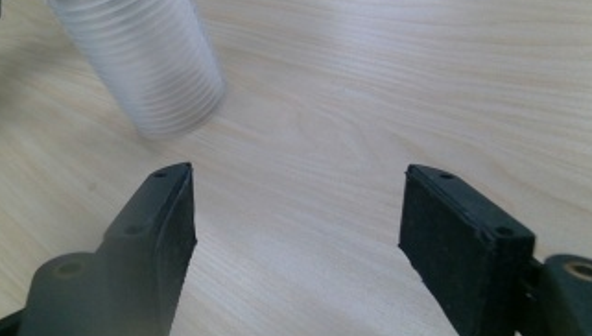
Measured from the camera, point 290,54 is 27.6 centimetres away.
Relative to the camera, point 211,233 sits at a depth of 19.8 centimetres.
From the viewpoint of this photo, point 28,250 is 21.4 centimetres away.
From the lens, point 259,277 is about 17.8 centimetres away.
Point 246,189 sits 21.1 centimetres from the camera.
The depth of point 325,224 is 18.9 centimetres.
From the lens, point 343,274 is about 17.2 centimetres away.
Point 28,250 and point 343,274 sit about 17.7 centimetres from each other.
